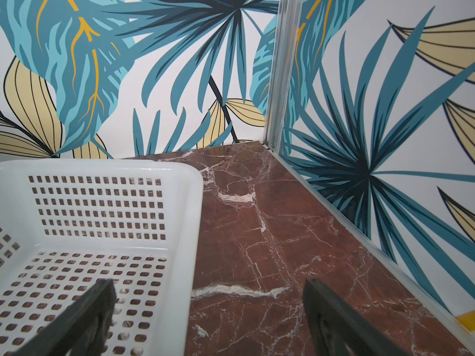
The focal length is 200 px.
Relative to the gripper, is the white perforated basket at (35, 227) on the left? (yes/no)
yes
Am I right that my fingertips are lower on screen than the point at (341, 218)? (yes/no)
yes
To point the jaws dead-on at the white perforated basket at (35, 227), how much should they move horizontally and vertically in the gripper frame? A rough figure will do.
left: 9 inches, down: 3 inches
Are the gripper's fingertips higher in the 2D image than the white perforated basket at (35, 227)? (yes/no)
no
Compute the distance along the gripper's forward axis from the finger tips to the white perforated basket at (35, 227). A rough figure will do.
5 inches
